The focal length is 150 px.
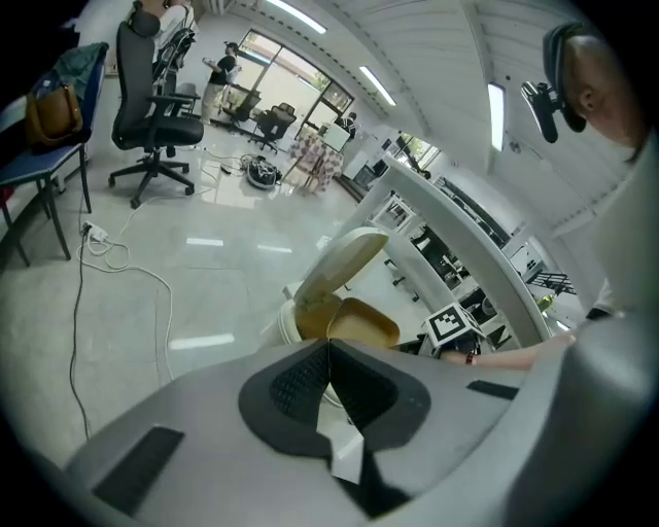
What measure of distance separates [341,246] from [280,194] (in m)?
1.807

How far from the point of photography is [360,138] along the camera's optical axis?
4.591 metres

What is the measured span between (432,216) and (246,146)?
3.524 metres

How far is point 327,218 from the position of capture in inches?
79.93

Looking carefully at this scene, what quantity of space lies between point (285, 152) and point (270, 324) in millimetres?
4639

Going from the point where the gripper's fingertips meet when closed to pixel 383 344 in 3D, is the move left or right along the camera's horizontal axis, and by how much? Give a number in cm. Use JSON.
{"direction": "right", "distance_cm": 13.1}

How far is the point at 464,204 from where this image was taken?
105.54 inches

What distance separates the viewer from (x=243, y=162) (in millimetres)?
1667

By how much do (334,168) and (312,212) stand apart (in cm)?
71.4

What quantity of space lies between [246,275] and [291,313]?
1.920 feet

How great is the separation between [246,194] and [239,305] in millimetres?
1146

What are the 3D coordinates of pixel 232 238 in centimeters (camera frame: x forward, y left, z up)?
(89.2, 61.4, 15.3)

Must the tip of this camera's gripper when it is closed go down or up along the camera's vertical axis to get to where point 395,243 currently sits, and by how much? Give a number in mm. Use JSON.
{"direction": "up", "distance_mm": 124}

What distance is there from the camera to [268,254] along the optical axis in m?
0.984

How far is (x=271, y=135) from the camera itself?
8.434ft

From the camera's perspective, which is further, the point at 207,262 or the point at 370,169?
the point at 370,169

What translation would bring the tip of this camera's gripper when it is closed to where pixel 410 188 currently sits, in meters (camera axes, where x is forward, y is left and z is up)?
(0.287, -0.229, 0.267)

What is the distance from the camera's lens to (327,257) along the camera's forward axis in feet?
0.765

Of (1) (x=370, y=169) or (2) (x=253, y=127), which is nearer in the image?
(2) (x=253, y=127)

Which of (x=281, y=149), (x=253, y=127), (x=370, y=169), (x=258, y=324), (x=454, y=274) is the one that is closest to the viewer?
(x=258, y=324)

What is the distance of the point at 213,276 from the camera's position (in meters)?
0.667

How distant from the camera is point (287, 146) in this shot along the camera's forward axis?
3905 mm

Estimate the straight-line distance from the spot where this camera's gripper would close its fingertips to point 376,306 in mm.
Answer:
1282

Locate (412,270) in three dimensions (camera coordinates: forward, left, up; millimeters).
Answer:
(462, -268, -26)

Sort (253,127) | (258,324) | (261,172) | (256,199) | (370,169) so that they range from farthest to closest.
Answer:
1. (370,169)
2. (253,127)
3. (261,172)
4. (256,199)
5. (258,324)

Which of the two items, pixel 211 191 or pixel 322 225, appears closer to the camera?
pixel 211 191

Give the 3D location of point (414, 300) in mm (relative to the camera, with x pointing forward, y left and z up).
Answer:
(1859, -1124, -498)
